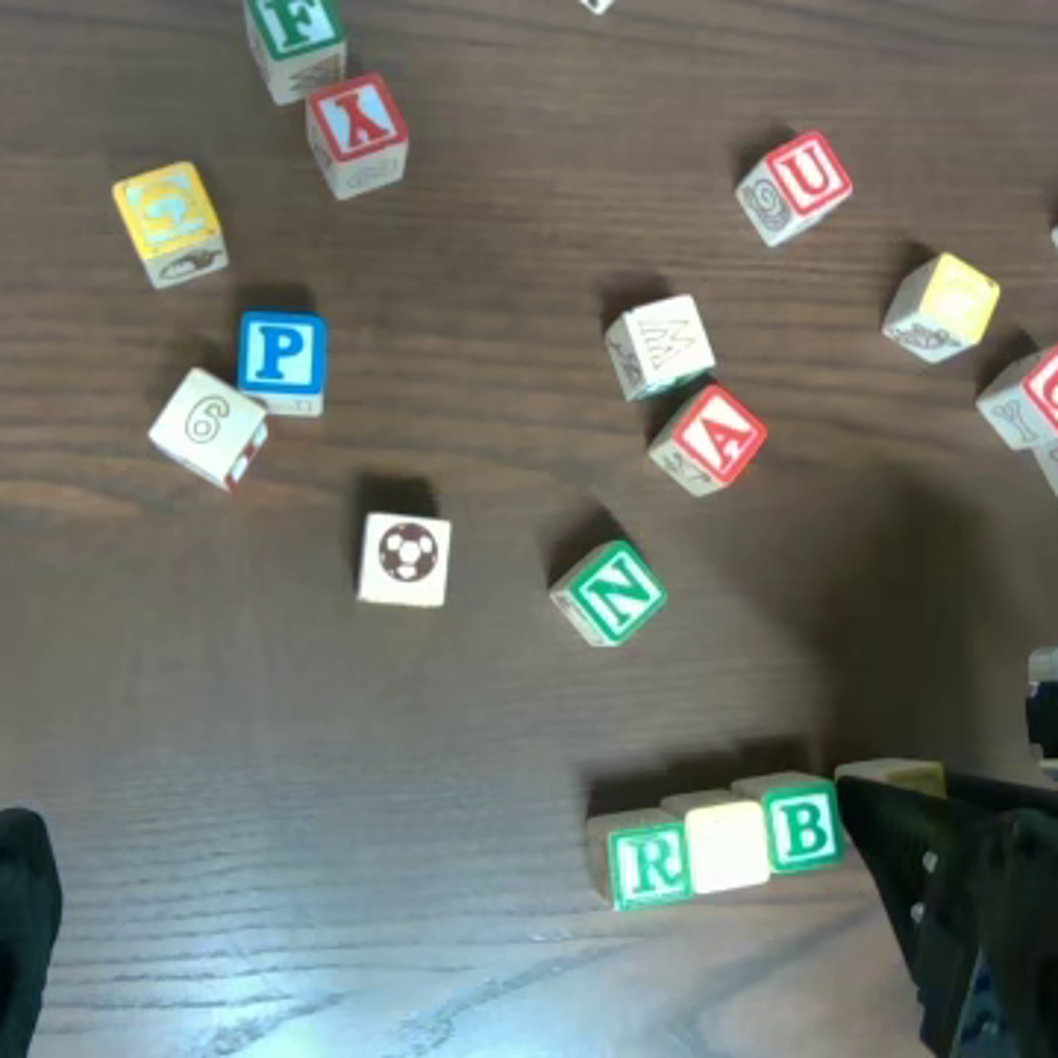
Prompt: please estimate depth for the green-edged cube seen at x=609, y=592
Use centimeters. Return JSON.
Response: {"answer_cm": 35.3}

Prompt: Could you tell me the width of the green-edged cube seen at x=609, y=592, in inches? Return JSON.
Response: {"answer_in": 1.3}

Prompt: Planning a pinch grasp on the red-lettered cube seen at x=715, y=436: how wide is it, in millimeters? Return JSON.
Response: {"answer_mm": 37}

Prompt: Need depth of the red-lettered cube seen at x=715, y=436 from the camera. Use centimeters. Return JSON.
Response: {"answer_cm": 36.7}

